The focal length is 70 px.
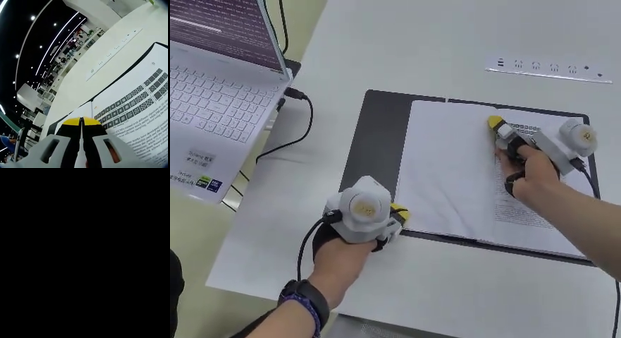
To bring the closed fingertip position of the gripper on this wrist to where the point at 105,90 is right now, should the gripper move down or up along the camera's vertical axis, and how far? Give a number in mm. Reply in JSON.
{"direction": "up", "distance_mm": 51}

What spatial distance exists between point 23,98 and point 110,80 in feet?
15.409

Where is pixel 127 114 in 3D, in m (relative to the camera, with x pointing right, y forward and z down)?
(0.059, 0.081, 0.040)

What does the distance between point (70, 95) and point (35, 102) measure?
4.252 m

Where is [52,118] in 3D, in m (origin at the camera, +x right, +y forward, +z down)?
(-0.174, 0.357, 0.194)

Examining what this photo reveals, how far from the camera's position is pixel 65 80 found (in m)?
0.724

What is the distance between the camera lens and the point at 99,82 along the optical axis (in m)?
0.207

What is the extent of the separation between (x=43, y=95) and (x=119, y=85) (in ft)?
10.880

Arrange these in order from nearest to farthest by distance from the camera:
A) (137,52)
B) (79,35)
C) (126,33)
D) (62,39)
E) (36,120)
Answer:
(137,52), (126,33), (36,120), (79,35), (62,39)

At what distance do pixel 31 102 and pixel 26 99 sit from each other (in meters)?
0.330

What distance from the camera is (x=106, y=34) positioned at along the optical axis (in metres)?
0.562

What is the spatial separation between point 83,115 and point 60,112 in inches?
8.01

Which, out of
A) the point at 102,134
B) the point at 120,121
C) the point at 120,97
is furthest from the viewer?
the point at 120,97

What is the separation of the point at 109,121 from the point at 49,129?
0.330 meters

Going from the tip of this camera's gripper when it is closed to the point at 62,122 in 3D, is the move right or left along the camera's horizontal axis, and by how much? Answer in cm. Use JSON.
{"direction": "left", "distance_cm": 7.3}

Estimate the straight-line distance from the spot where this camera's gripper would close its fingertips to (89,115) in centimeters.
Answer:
2.6

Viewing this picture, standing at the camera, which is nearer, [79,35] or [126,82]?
[126,82]

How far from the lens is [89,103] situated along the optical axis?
0.171 metres

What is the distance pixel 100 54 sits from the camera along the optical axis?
0.345 meters

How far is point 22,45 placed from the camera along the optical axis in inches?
66.26

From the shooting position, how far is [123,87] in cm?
11.4

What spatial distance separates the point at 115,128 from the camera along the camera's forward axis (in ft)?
0.269

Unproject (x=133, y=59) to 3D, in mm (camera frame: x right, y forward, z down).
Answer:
(115, 138, -57)

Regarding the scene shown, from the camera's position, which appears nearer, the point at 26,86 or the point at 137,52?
the point at 137,52

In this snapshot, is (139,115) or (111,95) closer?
(139,115)

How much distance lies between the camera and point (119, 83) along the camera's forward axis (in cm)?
13.0

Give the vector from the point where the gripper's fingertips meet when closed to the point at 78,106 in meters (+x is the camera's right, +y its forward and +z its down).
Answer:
(-0.014, 0.095, 0.003)
